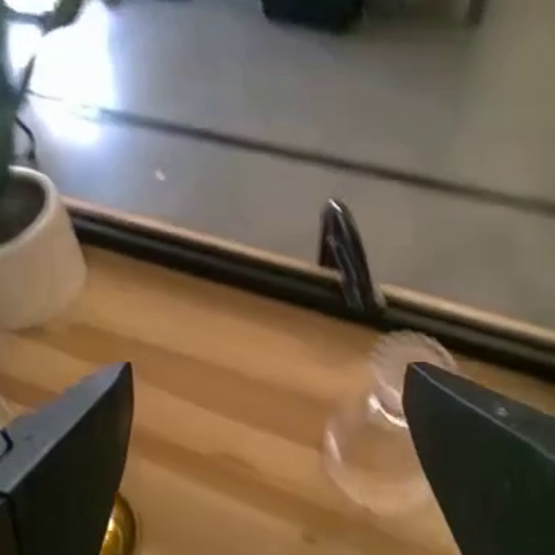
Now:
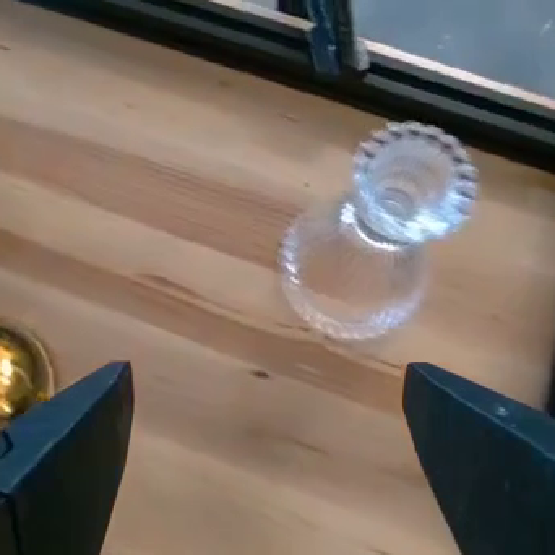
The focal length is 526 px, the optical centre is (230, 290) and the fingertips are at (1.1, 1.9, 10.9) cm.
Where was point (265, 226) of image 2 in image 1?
[312, 417]
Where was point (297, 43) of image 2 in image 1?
[332, 287]
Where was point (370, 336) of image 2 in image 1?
[403, 508]
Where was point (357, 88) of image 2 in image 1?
[379, 318]
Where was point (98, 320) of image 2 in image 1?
[180, 490]
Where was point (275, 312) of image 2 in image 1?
[321, 487]
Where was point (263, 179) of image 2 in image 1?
[310, 382]
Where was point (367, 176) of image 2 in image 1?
[381, 365]
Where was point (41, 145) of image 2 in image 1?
[146, 355]
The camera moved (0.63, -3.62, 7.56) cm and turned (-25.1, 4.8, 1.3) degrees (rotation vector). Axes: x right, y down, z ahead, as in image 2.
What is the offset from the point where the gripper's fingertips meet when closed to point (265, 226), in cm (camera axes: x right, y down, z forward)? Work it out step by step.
Match in image 1: (312, 417)
Lens distortion: small
With the camera's turn undone = (312, 417) rotated by (25.1, -4.8, -1.3) degrees = (266, 181)
Shift in y = 181 - 226 = -45 px
Pixels from centre = 181 - 290 = -109 px
Depth = (focal length · move down - pixels from centre · move ahead) / shift = (526 · (-3.62) - (-109) · 7.56) / (-45) = (-1904.12 - (-824.04)) / (-45) = -1080.08 / (-45) = 24.0 cm
Right of the camera = (x - centre x) · depth / focal length = (265 - 230) · 24.0 / 526 = 1.6 cm
Down from the camera = (y - centre y) · depth / focal length = (226 - 290) · 24.0 / 526 = -2.9 cm
Offset = (right, down, depth) - fingertips = (1.6, -2.9, 24.0) - (1.1, 1.9, 10.9) = (0.5, -4.8, 13.1) cm
Between the fingers? no
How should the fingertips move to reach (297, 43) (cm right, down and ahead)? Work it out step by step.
Match in image 1: (332, 287)
Lens distortion: small
With the camera's turn undone = (332, 287) rotated by (25.1, -4.8, -1.3) degrees = (292, 39)
Shift in x = 292 - 297 = -5 px, too small to triangulate
Depth by eye ≈ 25.5 cm
Right of the camera = (x - centre x) · depth / focal length = (297 - 230) · 25.5 / 526 = 3.2 cm
Down from the camera = (y - centre y) · depth / focal length = (43 - 290) · 25.5 / 526 = -12.0 cm
Offset = (right, down, depth) - fingertips = (3.2, -12.0, 25.5) - (1.1, 1.9, 10.9) = (2.1, -13.9, 14.6) cm
Between the fingers? no
